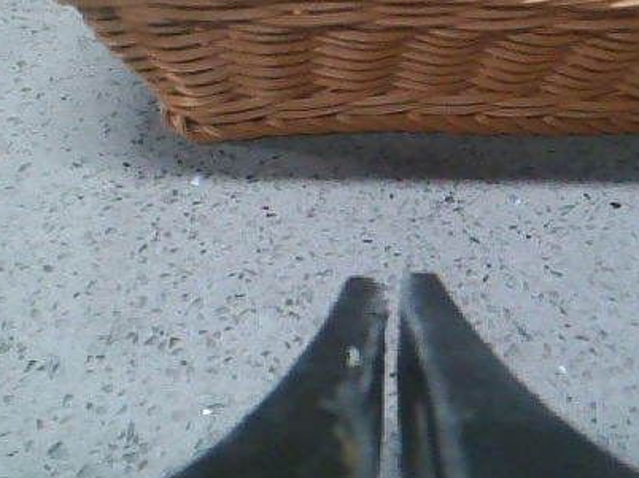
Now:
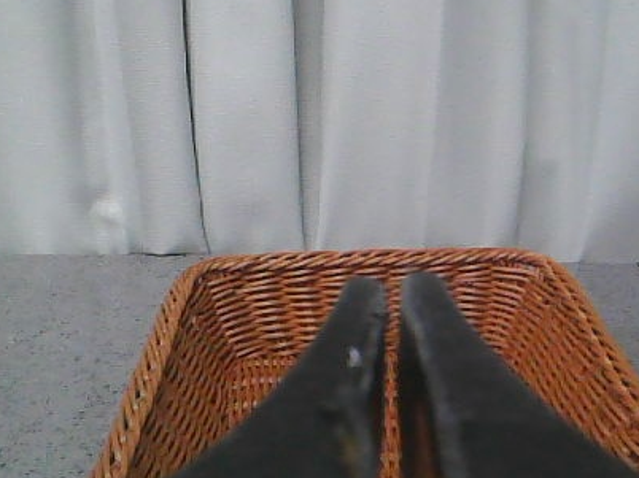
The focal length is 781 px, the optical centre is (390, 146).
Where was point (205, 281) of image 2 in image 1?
out of view
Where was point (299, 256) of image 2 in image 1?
out of view
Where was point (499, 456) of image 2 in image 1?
on the gripper
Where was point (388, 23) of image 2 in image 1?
out of view
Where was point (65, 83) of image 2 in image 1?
out of view
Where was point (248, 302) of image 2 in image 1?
out of view
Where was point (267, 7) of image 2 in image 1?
out of view
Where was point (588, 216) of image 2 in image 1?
out of view
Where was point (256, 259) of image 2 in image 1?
out of view
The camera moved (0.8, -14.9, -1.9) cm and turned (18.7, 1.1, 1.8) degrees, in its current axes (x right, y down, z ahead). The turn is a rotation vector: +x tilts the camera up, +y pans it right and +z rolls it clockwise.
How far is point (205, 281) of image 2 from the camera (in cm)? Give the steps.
In image 1: out of view, so can't triangulate
Depth by eye: about 48.7 cm
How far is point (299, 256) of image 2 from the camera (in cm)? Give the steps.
In image 1: out of view, so can't triangulate
Depth by eye: about 50.5 cm
